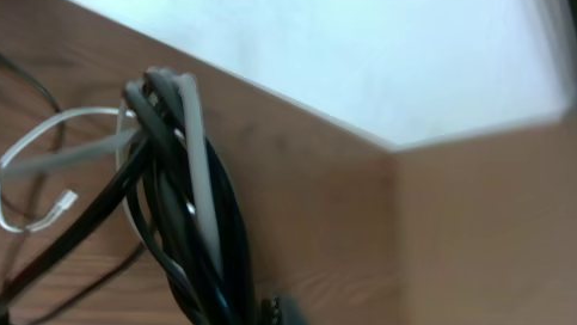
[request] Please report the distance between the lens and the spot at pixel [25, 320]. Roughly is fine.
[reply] approx. 31 cm
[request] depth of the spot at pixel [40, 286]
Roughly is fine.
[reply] approx. 32 cm
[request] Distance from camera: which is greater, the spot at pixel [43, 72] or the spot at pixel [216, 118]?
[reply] the spot at pixel [216, 118]
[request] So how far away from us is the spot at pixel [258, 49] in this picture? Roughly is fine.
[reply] approx. 52 cm
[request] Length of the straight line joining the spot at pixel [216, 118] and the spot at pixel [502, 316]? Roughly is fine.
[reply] approx. 71 cm
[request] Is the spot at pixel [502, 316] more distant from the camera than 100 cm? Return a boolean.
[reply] false
